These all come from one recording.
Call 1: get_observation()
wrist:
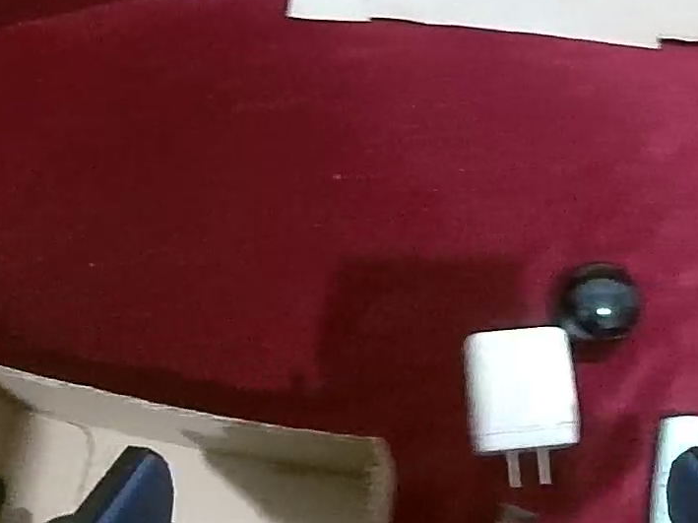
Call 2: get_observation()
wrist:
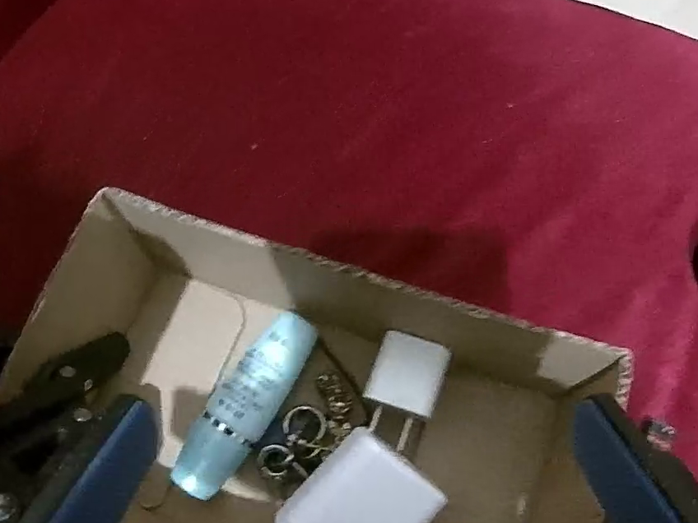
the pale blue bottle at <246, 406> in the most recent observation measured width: 27 millimetres.
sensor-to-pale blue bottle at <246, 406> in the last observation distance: 191 millimetres.
